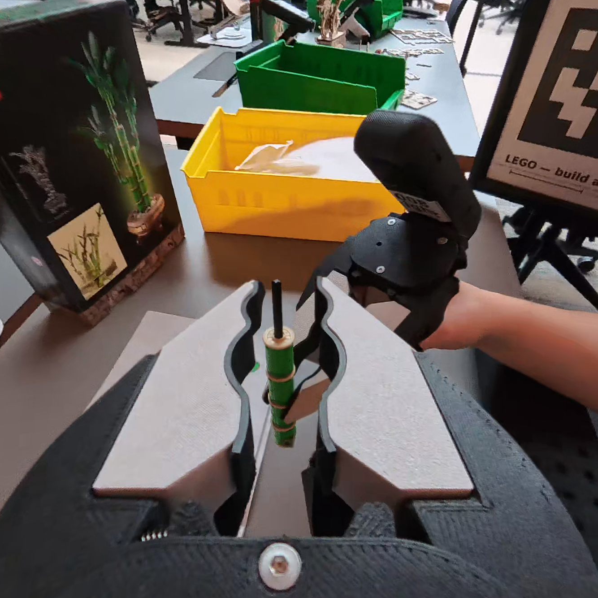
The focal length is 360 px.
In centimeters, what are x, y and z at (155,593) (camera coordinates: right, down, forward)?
(-1.9, 3.9, 4.5)

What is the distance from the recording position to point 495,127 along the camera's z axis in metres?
0.558

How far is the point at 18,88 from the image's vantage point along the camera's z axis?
27.4 centimetres

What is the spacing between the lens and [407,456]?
0.223 feet

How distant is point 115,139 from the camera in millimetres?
366

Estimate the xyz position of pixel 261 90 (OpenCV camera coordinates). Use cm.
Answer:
(-7.1, -39.4, 71.0)

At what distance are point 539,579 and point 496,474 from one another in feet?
0.054

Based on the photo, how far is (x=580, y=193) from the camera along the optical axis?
53.6 cm

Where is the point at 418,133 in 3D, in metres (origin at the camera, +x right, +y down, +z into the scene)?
(0.057, -0.078, 0.178)

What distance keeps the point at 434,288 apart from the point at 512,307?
0.376 ft

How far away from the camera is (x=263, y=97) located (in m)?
0.718

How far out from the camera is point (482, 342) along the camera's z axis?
30.1 centimetres

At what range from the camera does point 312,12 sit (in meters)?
1.308

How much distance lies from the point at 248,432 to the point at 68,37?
1.221 ft

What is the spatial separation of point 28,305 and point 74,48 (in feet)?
0.926

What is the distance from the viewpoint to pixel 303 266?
1.615 feet

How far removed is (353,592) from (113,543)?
0.037 m
